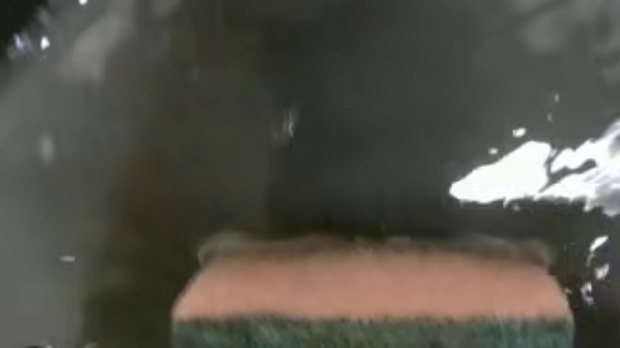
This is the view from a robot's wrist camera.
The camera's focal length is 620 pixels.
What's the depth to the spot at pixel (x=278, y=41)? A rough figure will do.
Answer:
Roughly 0.10 m.
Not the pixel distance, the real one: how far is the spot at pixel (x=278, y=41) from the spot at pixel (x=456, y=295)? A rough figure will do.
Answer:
approx 0.05 m
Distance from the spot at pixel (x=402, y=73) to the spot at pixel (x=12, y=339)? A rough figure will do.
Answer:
About 0.08 m apart.
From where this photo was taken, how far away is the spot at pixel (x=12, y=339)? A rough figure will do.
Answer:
Estimated at 0.11 m.
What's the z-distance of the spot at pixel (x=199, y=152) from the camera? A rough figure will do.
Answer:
The camera is 0.10 m from the spot at pixel (x=199, y=152).
